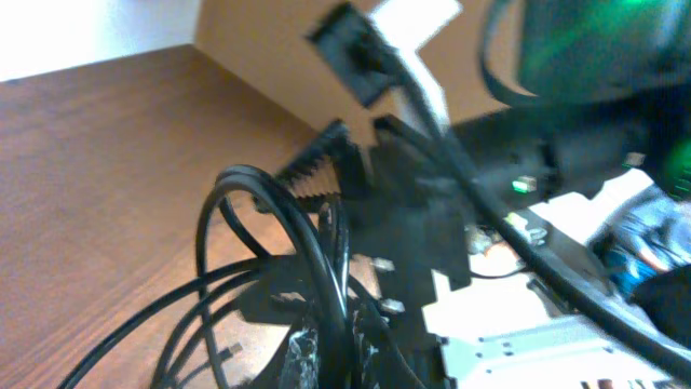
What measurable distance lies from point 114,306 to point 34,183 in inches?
8.60

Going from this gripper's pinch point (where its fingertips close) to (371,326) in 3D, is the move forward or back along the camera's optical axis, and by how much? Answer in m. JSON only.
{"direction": "back", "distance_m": 0.019}

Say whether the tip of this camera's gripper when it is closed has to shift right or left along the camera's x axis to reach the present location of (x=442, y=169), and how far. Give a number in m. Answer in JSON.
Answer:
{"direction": "right", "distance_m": 0.039}

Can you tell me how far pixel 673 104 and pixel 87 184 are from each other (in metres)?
0.64

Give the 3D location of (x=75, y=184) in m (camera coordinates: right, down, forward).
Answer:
(-0.394, -0.016, 0.504)

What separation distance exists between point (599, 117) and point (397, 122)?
0.10 meters

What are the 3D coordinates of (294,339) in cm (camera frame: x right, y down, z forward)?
(-1.1, 2.9, 7.1)

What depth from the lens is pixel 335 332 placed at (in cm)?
8.6

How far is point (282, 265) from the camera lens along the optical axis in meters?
0.14

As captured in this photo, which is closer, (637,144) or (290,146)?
(637,144)

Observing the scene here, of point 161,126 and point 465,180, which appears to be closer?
point 465,180

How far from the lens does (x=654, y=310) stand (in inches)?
12.67

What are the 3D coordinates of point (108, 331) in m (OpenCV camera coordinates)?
(-0.276, 0.158, 0.403)

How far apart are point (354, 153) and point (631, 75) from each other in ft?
0.47

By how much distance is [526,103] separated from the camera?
0.17m

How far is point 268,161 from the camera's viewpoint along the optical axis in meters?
0.75

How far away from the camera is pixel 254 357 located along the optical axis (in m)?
0.46

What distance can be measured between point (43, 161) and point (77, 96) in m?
0.17

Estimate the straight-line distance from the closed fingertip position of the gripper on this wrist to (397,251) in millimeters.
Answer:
42

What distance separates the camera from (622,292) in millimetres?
342

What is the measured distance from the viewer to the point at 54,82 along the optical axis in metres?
0.62

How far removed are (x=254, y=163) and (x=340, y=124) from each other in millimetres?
536

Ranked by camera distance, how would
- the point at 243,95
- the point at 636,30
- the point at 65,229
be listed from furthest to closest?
the point at 243,95 > the point at 65,229 > the point at 636,30

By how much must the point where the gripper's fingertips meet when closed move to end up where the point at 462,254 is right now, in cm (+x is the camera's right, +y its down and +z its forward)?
(4.9, -0.9, 5.1)

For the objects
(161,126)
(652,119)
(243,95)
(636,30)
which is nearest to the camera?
(636,30)

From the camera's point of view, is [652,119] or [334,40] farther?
[652,119]

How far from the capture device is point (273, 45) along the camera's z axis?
34.33 inches
